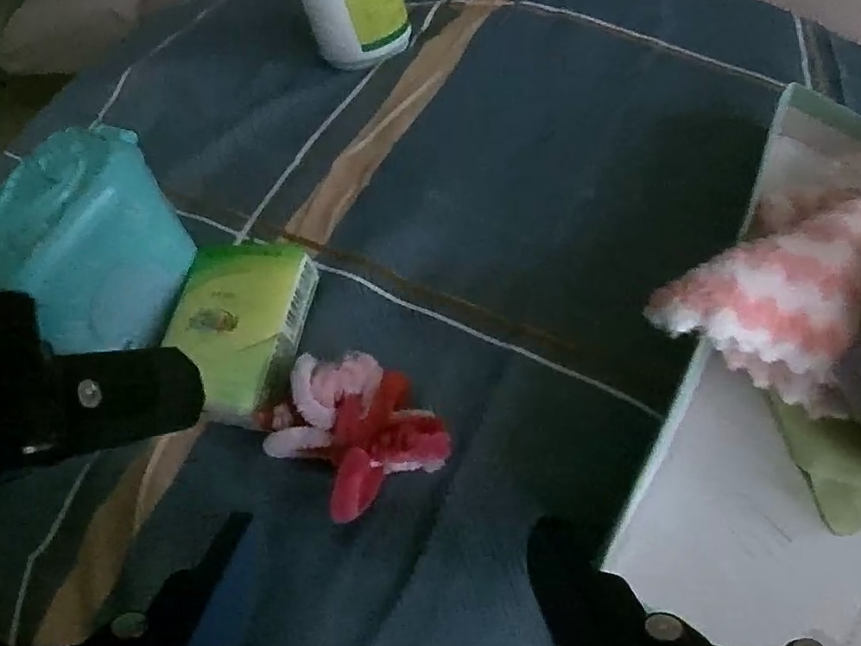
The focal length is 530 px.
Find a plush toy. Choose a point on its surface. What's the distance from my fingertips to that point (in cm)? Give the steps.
Where the fingertips would meet: pixel (395, 528), depth ≈ 12.9 cm
Plush toy: pixel (350, 414), depth ≈ 15.2 cm
Ahead = object depth - fingertip depth = 15.2 - 12.9 = 2.3 cm
Right of the fingertips ≈ -1.3 cm
Down from the fingertips ≈ -2.7 cm
Straight-line distance = sqrt(ahead^2 + right^2 + down^2) = sqrt(2.3^2 + (-1.3)^2 + (-2.7)^2) = 3.8 cm
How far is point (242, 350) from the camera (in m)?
0.168
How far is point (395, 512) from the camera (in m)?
0.155
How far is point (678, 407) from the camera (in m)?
0.123
